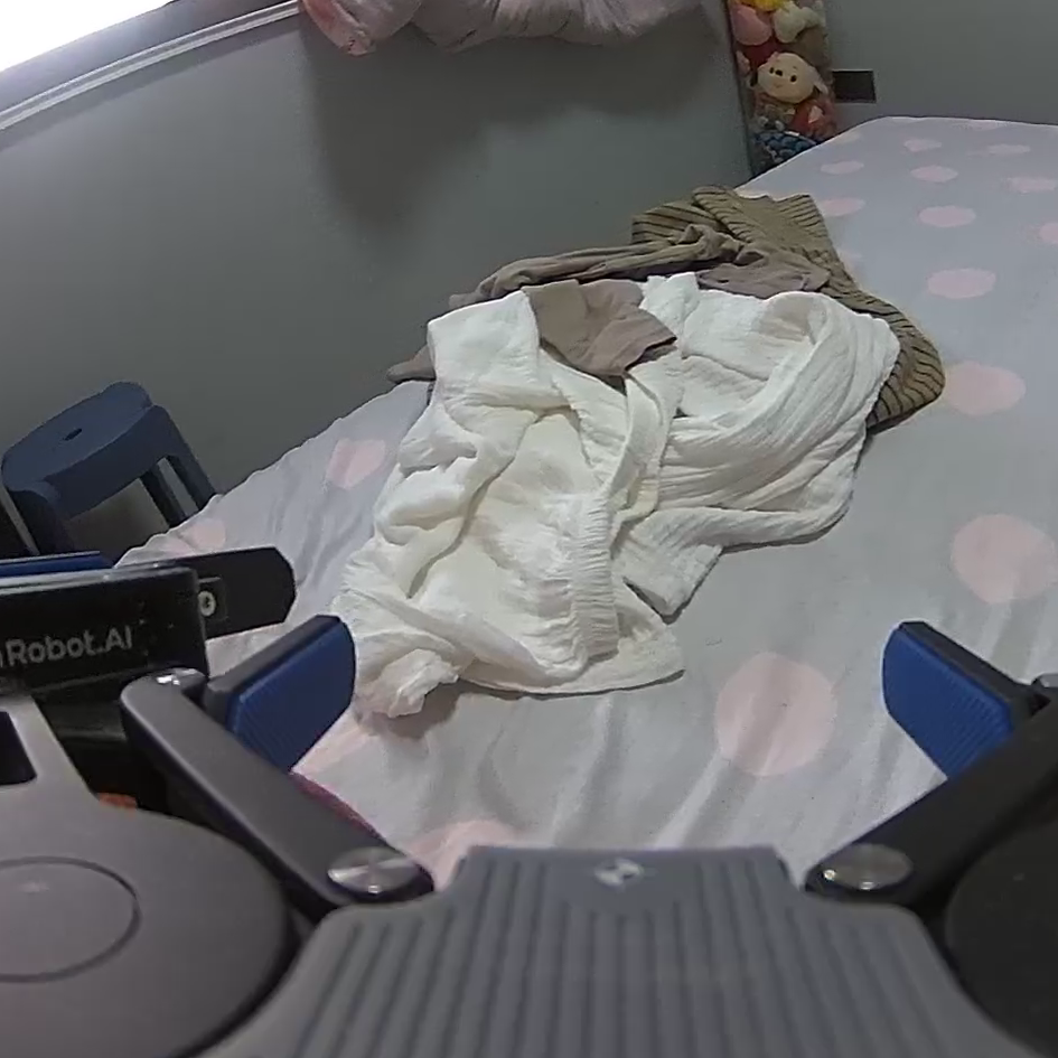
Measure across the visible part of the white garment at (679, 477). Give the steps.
Physical size ≈ 31.2 cm
Endpoints: (375, 513), (857, 457)
Size in the image = √((857 - 375)² + (513 - 457)²) = 485 px
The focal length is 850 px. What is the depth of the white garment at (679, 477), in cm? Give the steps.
Distance = focal length · physical size / size in the image = 850 · 31.2 / 485 = 54.7 cm
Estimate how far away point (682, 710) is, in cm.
42.1
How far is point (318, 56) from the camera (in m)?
1.363
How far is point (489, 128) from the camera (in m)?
1.662
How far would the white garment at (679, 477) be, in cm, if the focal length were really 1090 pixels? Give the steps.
Distance = focal length · physical size / size in the image = 1090 · 31.2 / 485 = 70.1 cm
